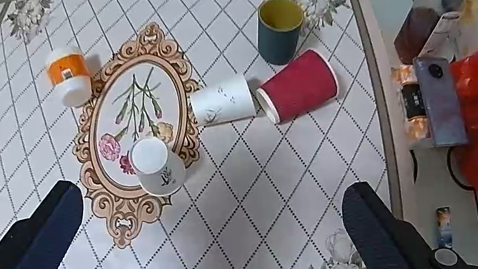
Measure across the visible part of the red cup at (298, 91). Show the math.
Actual span ≈ 7.6 cm
Opposite edges: (284, 67), (310, 110)
Span in pixels = √((310 − 284)² + (110 − 67)²) = 50 px
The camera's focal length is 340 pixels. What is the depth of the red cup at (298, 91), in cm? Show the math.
Depth = focal length × actual span / span in pixels = 340 × 7.6 / 50 = 51.7 cm
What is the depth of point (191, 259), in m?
0.436
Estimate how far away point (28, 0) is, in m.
0.734
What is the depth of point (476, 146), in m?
0.408
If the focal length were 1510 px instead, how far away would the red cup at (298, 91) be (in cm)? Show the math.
Depth = focal length × actual span / span in pixels = 1510 × 7.6 / 50 = 229.5 cm
